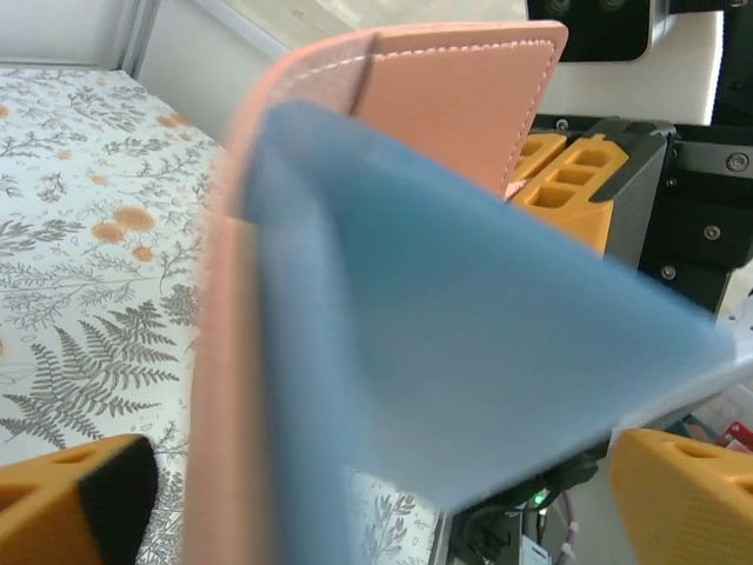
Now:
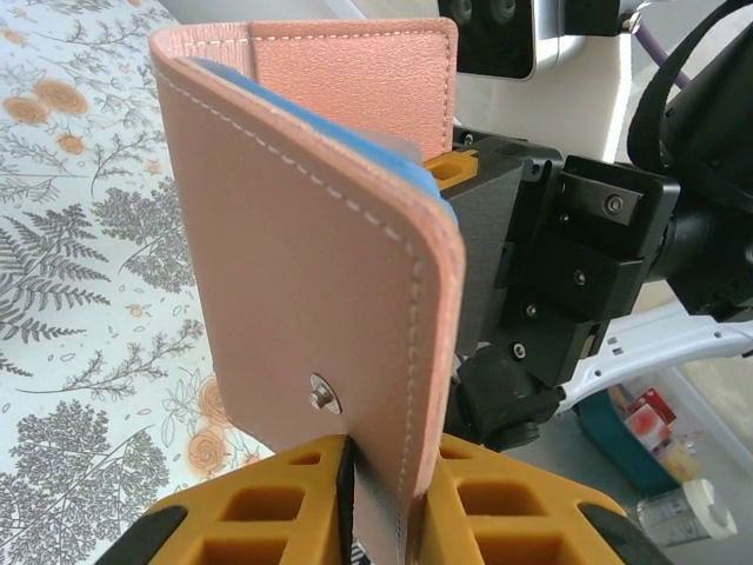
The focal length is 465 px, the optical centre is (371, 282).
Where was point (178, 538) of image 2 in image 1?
on the gripper
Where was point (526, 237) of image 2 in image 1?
moved
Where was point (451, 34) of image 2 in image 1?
moved
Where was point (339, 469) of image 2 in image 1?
on the gripper
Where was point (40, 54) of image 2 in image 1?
[118, 189]
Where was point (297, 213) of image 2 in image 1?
moved
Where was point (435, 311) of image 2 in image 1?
moved
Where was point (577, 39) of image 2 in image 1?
moved
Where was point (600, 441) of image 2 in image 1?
hidden
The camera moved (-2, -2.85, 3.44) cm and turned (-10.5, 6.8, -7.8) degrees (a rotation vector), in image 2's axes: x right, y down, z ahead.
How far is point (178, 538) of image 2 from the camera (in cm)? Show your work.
Same point in image 1: it moves with the camera, so can't triangulate
Depth ≈ 5.7 cm
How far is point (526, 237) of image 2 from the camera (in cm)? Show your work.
Same point in image 1: it moved, so can't triangulate
Depth ≈ 14.7 cm
